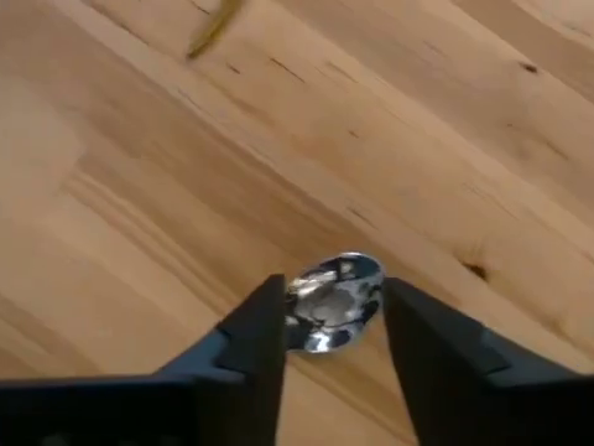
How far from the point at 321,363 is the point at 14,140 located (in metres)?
0.165

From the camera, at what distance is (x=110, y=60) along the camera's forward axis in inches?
6.90

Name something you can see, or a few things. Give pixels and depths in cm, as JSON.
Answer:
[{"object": "silver bowl", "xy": [334, 309], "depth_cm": 15.9}]

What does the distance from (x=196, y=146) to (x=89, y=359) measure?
4.09 inches

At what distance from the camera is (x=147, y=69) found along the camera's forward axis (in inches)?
6.88

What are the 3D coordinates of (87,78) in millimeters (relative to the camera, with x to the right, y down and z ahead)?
(-91, -63, 176)

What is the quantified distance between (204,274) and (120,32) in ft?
0.365

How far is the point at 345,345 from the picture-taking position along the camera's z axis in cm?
17.0

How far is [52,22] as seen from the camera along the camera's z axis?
176mm

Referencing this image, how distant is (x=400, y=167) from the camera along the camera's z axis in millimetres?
172

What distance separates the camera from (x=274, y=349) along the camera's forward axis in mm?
76

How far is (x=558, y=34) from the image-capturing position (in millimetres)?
170

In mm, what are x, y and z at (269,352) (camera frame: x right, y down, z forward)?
(-5, 23, 71)

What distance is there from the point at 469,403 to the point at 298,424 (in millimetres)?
129

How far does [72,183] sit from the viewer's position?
176 millimetres
